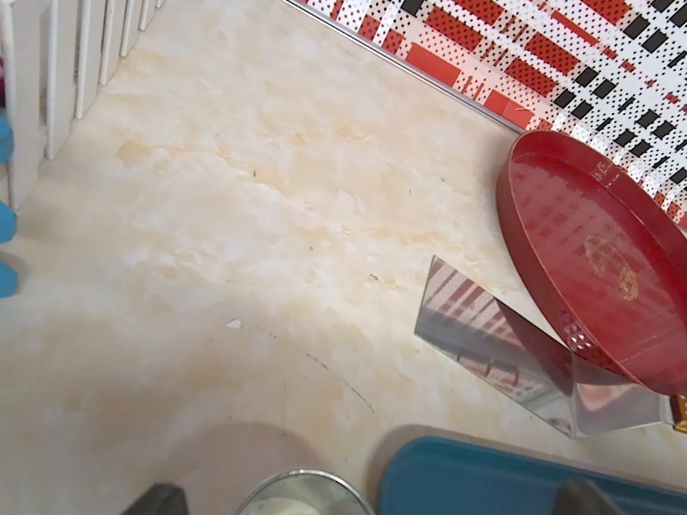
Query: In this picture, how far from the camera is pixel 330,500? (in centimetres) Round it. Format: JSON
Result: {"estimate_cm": 20}
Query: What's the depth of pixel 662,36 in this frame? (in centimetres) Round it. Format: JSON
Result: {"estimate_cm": 49}
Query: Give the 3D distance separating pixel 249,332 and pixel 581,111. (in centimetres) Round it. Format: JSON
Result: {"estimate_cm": 52}
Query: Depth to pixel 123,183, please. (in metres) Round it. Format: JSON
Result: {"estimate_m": 0.25}
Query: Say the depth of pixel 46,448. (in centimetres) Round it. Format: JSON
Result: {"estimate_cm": 18}
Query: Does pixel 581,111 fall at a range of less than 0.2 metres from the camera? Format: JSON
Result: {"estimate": false}
